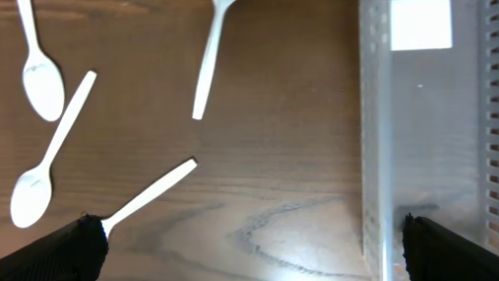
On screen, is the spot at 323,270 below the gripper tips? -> Yes.
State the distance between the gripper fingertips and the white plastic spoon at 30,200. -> Distance is 11.9in.
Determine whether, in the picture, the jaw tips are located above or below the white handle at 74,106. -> The jaw tips appear below the white handle at 74,106 in the picture.
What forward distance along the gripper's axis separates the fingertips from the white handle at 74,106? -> Roughly 8.2in.
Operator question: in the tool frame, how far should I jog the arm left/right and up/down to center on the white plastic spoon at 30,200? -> You'd move 8.4in left and 5.2in down.
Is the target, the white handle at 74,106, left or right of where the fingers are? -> I'd say left.
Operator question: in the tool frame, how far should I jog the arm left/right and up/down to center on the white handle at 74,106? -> It's 6.6in left and 1.9in down in the gripper's frame.
